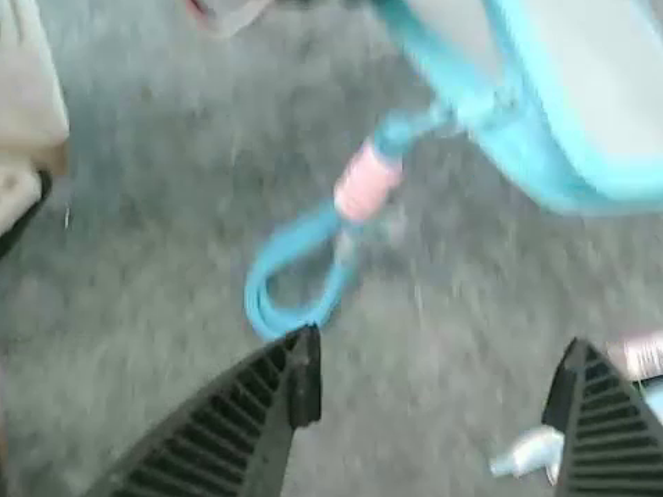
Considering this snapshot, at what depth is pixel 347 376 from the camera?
0.281 metres

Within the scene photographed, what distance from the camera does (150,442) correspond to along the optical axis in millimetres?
95

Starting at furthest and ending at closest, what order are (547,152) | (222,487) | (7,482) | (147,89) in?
(147,89), (7,482), (547,152), (222,487)

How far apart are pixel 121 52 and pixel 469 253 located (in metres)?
0.186

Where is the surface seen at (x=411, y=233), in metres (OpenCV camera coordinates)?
(0.038, -0.007, 0.298)

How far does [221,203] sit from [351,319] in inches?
3.11

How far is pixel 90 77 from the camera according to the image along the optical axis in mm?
285

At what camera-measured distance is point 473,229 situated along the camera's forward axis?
0.305 meters

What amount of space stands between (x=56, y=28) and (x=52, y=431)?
0.172 metres

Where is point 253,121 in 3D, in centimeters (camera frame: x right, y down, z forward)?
(-3.6, -5.9, 29.4)

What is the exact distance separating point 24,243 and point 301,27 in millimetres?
159

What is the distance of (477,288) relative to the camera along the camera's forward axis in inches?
11.78

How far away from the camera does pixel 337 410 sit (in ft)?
0.910

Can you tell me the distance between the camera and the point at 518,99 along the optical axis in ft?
0.637

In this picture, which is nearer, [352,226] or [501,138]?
[501,138]

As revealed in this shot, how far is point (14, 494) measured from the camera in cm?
25.2

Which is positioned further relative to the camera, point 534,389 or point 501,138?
point 534,389

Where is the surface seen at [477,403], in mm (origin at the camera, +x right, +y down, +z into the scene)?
(68, 72, 289)

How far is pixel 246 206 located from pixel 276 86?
0.060 metres

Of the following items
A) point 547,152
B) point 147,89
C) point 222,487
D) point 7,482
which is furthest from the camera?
point 147,89

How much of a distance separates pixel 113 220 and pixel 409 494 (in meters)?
0.176

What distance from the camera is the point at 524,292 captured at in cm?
30.3

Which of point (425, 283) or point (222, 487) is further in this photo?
point (425, 283)
